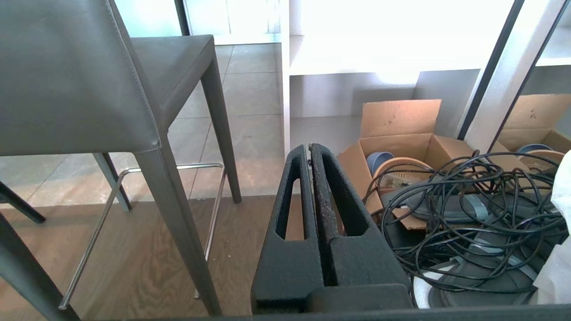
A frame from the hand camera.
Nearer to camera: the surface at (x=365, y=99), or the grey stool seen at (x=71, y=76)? the grey stool seen at (x=71, y=76)
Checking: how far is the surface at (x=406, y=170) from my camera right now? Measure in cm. 79.1 cm
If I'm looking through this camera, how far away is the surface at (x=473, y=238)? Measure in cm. 49.6 cm
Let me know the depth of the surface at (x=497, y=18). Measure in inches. 28.9 in
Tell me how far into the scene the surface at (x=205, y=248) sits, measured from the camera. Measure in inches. 32.7 in
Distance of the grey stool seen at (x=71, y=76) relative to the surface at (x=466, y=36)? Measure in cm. 98.7 cm
